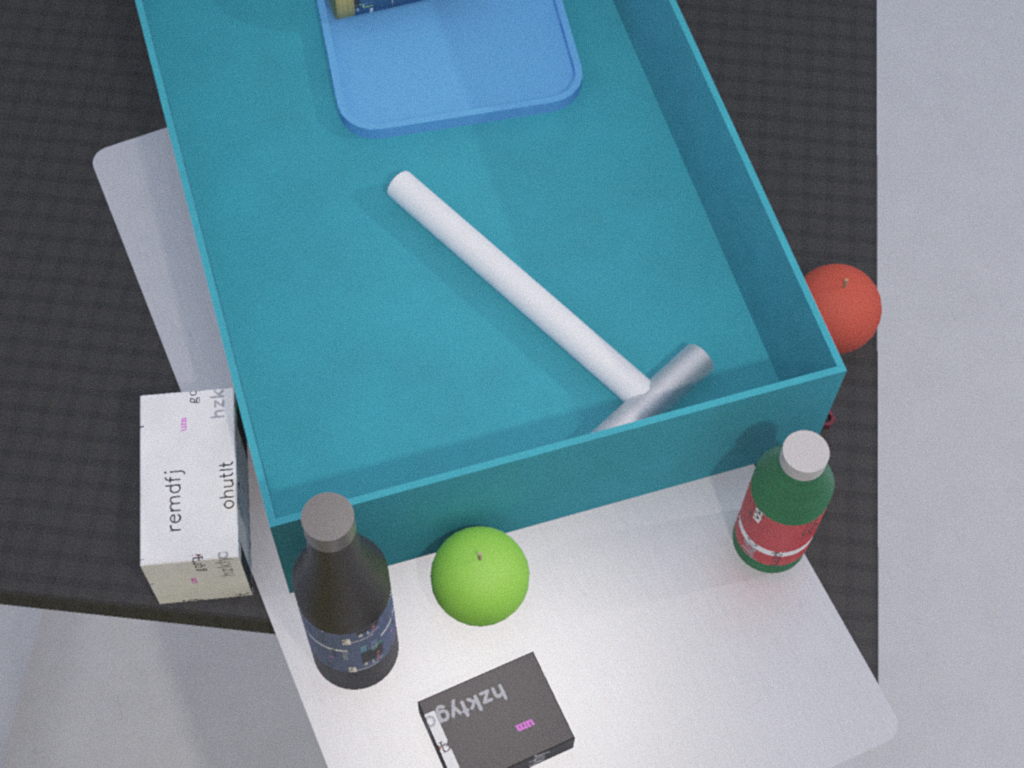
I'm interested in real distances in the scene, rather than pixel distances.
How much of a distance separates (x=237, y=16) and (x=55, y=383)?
37.3cm

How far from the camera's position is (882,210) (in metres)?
2.19

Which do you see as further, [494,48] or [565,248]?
[494,48]

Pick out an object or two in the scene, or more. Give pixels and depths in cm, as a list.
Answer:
- bottle [344, 596]: 94.5 cm

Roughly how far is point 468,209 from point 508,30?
0.19 metres

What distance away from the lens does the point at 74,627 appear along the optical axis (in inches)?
74.28

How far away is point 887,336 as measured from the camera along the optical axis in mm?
2096

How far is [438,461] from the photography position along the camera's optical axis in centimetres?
116.1

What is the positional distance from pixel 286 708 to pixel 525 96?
859mm

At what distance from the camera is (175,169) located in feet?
4.21

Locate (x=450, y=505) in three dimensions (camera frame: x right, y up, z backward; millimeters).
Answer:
(-42, -82, -1065)

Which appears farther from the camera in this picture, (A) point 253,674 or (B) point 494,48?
(A) point 253,674

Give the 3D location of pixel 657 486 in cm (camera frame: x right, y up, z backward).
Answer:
(10.6, -7.5, -114.9)

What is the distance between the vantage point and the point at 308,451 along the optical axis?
1.16 meters

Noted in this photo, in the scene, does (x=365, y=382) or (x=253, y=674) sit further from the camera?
(x=253, y=674)

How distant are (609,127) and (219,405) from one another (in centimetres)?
42.0

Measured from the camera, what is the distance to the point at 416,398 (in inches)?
46.68

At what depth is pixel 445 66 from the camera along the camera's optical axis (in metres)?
1.33
